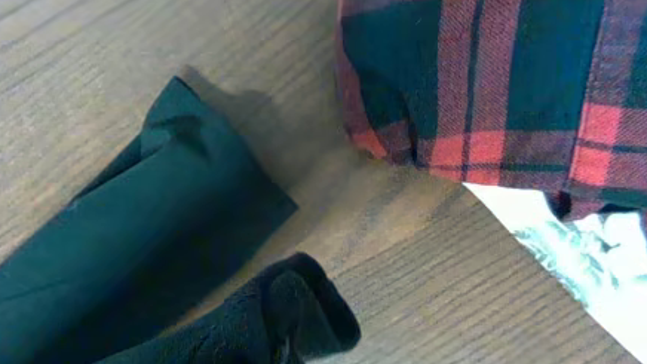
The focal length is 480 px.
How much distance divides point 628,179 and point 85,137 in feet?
0.839

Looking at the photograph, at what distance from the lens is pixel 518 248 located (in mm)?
220

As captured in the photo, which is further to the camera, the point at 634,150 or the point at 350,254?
the point at 350,254

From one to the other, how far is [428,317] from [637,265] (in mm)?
82

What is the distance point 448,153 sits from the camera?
0.640 ft

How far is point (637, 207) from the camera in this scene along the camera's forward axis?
0.600 feet

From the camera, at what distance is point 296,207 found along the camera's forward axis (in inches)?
9.31

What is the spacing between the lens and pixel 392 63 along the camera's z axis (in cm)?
19.1

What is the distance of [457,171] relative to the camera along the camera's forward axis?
0.654ft

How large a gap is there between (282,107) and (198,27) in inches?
2.76

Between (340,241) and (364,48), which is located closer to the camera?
(364,48)

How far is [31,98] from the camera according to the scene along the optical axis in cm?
27.3

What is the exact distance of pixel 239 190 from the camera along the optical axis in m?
0.233

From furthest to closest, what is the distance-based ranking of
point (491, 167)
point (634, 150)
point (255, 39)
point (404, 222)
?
point (255, 39)
point (404, 222)
point (491, 167)
point (634, 150)

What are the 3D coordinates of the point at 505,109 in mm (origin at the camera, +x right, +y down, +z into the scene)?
(66, -27, 189)

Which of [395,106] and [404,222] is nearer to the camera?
[395,106]

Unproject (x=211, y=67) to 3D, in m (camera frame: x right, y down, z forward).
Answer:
(-0.061, -0.062, 0.259)

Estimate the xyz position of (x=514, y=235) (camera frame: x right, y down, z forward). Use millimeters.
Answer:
(81, 23, 216)

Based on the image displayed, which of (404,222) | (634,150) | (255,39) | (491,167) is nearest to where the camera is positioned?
(634,150)

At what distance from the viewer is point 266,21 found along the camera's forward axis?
10.22 inches

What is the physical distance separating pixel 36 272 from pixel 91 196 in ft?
0.175

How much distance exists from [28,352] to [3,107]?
5.82 inches

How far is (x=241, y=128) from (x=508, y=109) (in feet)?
0.415
